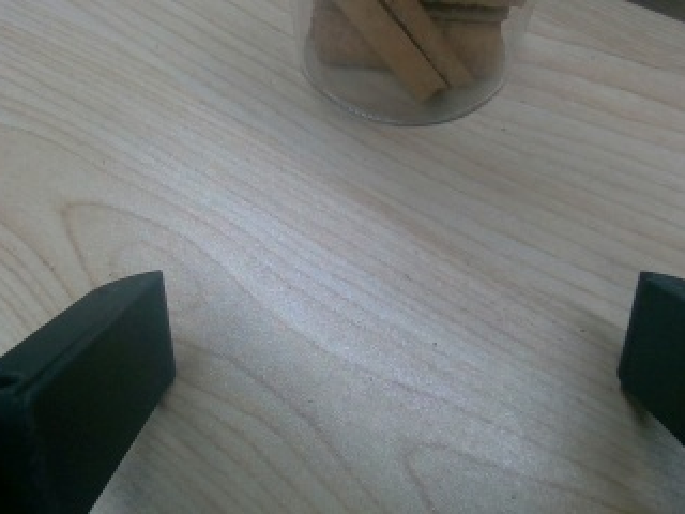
point (589, 140) z distance from camera	0.114 m.
camera depth of point (61, 97)	0.127 m.
camera range to point (120, 63)	0.133 m.
farther from camera (point (439, 69) vs point (546, 431))	Point (439, 69).
sensor-to-point (69, 303) distance	0.099 m.
